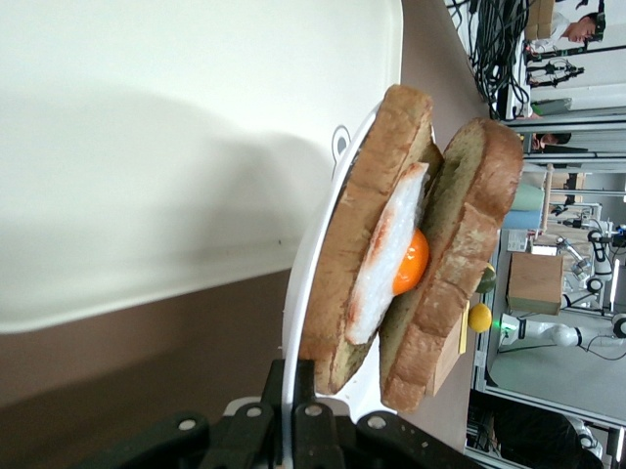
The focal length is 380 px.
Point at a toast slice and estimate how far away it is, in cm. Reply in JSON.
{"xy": [398, 141], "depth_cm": 13.6}
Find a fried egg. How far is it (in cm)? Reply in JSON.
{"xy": [396, 258], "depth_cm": 15.8}
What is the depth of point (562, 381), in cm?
217.8
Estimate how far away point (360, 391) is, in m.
0.248
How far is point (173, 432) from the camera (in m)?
0.105
